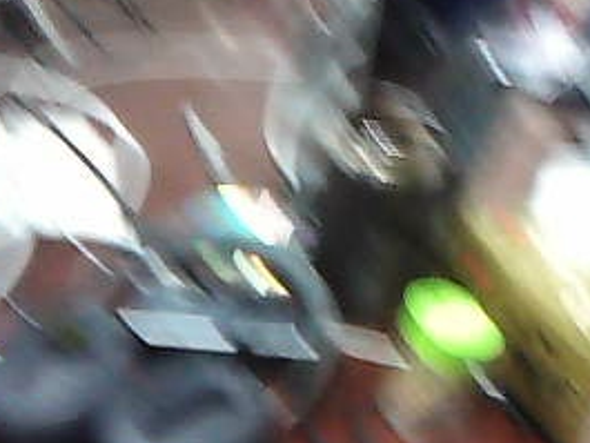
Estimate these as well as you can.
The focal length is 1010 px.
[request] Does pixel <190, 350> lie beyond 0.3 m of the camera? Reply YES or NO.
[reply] YES
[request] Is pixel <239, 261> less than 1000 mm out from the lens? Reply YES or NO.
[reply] YES
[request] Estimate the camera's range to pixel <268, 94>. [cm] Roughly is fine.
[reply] 104 cm
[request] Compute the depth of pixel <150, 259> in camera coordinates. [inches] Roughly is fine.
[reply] 27 in
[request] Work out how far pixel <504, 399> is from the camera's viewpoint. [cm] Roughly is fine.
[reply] 65 cm
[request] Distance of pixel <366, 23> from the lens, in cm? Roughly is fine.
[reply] 68 cm
